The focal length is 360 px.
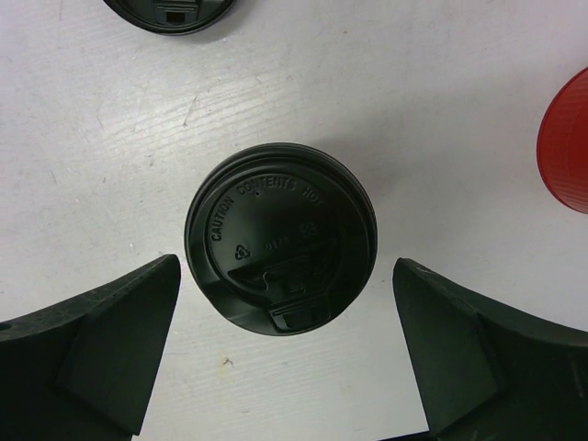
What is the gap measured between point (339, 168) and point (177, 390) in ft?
0.796

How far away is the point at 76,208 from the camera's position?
0.257 m

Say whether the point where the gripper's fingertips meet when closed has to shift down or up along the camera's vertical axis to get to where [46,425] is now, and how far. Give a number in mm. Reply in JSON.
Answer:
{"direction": "down", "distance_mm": 22}

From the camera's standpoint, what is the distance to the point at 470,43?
225mm

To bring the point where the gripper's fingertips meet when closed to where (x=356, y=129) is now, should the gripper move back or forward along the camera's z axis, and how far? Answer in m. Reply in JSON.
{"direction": "forward", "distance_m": 0.091}

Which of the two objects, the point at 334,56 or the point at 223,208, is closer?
the point at 223,208

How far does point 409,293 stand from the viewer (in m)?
0.130

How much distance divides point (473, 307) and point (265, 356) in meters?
0.224

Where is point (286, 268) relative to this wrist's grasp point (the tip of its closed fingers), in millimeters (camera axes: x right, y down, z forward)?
(0, 3, 10)

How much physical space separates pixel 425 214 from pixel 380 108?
0.261 ft

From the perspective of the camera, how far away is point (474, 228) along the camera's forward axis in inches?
10.06

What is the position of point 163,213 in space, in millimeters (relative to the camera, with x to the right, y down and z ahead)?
(-91, -4, 257)

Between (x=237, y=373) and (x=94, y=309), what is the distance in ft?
0.742

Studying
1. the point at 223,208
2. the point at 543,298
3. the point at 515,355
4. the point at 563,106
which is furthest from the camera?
the point at 543,298

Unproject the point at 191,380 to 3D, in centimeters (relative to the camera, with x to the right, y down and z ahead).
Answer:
(-8.2, 13.2, 29.3)

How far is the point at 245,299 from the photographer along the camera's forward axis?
161mm

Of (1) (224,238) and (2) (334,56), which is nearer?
(1) (224,238)

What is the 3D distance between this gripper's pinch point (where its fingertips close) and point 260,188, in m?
0.033

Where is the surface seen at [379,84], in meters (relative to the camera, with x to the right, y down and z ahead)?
(0.057, -0.087, 0.232)

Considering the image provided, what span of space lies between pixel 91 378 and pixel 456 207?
0.238 meters

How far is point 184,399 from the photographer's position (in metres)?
0.298

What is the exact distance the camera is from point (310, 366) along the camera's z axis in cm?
28.7

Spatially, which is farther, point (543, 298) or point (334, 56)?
point (543, 298)

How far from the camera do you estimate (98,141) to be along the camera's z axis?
24.5 cm

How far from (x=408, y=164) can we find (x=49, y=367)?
8.91 inches

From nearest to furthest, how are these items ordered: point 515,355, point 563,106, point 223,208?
point 515,355 < point 223,208 < point 563,106

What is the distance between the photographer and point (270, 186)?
0.500 ft
